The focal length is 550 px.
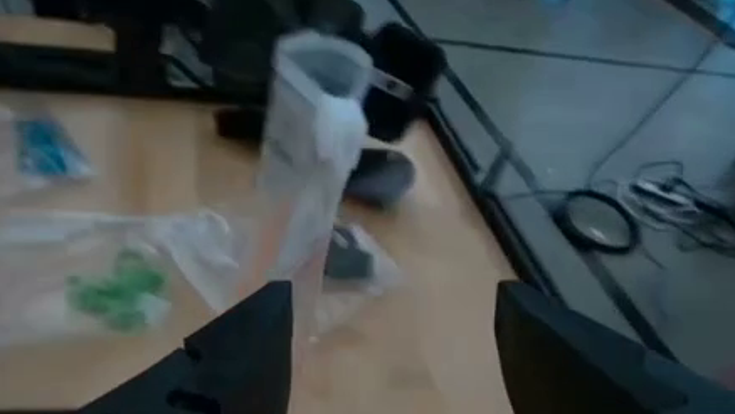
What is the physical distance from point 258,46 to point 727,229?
2296 millimetres

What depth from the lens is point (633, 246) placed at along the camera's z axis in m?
1.86

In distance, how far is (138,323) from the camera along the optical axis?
15.37 inches

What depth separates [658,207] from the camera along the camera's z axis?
208.9 cm

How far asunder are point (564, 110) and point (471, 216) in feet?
7.18

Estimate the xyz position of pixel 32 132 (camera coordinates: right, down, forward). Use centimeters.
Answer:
(-32.9, -7.3, 51.7)

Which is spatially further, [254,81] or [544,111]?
[544,111]

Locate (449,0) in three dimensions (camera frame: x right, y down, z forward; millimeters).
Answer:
(501, -1267, 3403)

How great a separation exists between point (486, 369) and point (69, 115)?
483 mm

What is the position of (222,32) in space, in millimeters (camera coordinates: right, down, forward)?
(-70, -83, 259)

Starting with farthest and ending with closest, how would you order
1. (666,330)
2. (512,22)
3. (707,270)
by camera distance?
1. (512,22)
2. (707,270)
3. (666,330)

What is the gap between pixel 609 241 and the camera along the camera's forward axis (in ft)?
6.07

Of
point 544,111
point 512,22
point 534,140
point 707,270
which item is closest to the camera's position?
point 707,270

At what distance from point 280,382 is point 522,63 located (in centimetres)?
303.3

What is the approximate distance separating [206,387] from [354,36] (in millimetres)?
240

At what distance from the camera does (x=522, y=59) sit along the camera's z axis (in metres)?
2.95

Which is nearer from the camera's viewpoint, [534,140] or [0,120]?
[0,120]

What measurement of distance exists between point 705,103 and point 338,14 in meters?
3.37

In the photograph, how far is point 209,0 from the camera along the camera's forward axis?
26.2cm

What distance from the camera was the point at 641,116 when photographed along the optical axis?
272.5 cm

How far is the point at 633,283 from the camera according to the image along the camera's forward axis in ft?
5.70

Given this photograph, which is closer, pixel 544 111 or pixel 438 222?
pixel 438 222

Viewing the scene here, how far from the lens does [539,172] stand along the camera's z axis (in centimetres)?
211.5
